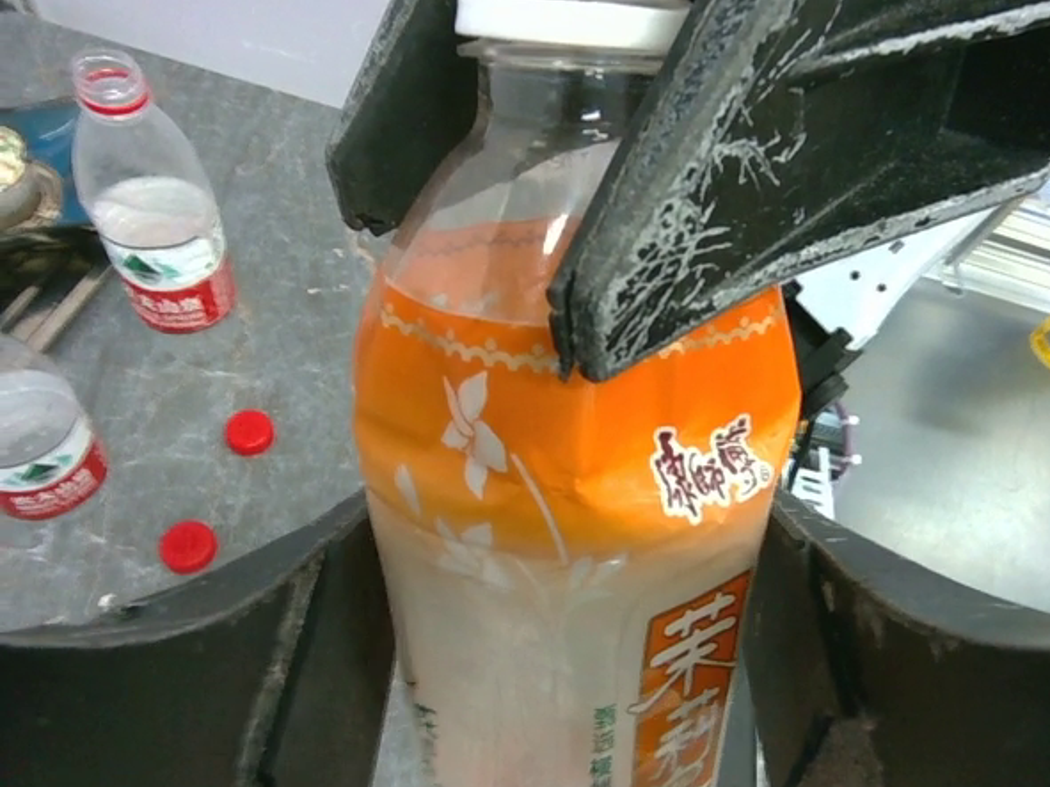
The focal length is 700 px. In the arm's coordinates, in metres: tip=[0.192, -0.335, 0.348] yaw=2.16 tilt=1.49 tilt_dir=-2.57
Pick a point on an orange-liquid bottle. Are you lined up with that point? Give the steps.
Orange-liquid bottle: at (549, 498)
Going straight down, the gripper lands at: (571, 480)
Error right in the image ≈ -0.014 m
Error up in the image ≈ -0.033 m
Image right, in the arm's axes = (cos(yaw), sin(yaw)) = (cos(2.16), sin(2.16)) = (-0.556, 0.831)
Image up, in the arm's axes = (-sin(yaw), cos(yaw)) = (-0.831, -0.556)
Move = error right × image right + error up × image up = -0.014 × (-0.556, 0.831) + (-0.033) × (-0.831, -0.556) = (0.035, 0.007) m
New position = tip + move = (0.192, -0.335) + (0.035, 0.007) = (0.227, -0.328) m
Distance to move = √(0.035² + 0.007²) = 0.036 m
Lined up (within 0.02 m)? 0.036 ≥ 0.02, so no
